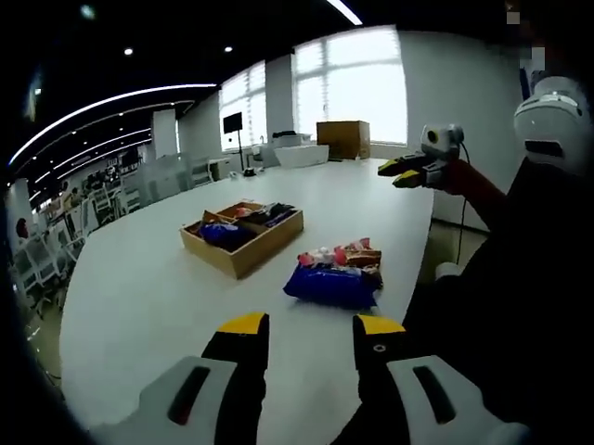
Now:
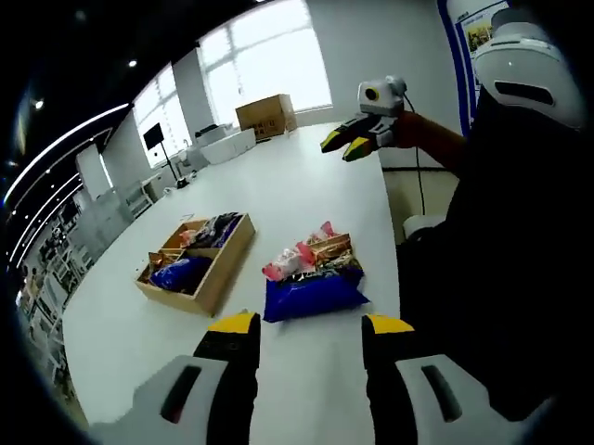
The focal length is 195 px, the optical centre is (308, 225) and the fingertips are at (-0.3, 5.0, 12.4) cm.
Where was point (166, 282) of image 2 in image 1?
[213, 235]
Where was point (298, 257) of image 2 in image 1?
[332, 256]
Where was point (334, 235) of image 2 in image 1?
[369, 248]
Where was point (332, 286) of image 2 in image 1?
[350, 284]
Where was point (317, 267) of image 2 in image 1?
[345, 267]
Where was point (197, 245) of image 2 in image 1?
[250, 219]
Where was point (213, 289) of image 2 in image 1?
[248, 259]
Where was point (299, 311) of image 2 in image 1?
[317, 296]
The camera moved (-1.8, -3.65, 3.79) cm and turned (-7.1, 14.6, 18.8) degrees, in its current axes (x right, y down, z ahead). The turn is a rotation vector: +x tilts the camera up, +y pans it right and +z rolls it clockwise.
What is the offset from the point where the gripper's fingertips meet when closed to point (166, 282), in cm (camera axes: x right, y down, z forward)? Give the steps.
Match in image 1: (213, 235)
Lens distortion: too large to triangulate
Estimated depth ≈ 21.1 cm
Right of the camera ≈ -19.8 cm
Down from the camera ≈ 8.0 cm
From the fingertips = (right, down, depth) − fingertips = (-19.8, 8.0, 21.1) − (-0.3, 5.0, 12.4) = (-19.5, 3.0, 8.7) cm
Is that point where the fingertips would close? no
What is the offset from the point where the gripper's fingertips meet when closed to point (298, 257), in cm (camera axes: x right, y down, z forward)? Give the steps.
Match in image 1: (332, 256)
Lens distortion: small
Without the rotation = (332, 256) rotated by (7.1, -14.6, -18.8) degrees = (288, 231)
Parallax in y = 231 − 257 = -26 px
Pixels from centre = 231 − 225 = 6 px
Depth = (focal length × move down − pixels from centre × move ahead) ÷ parallax = (195 × (-3.65) − 6 × 3.79) ÷ (-26) = (-711.75 − 22.74) ÷ (-26) = -734.49 ÷ (-26) = 28.2 cm
Right of the camera = (x − centre x) × depth ÷ focal length = (298 − 308) × 28.2 ÷ 195 = -1.4 cm
Down from the camera = (y − centre y) × depth ÷ focal length = (257 − 225) × 28.2 ÷ 195 = 4.6 cm
From the fingertips = (right, down, depth) − fingertips = (-1.4, 4.6, 28.2) − (-0.3, 5.0, 12.4) = (-1.1, -0.4, 15.8) cm
Is that point where the fingertips would close? no
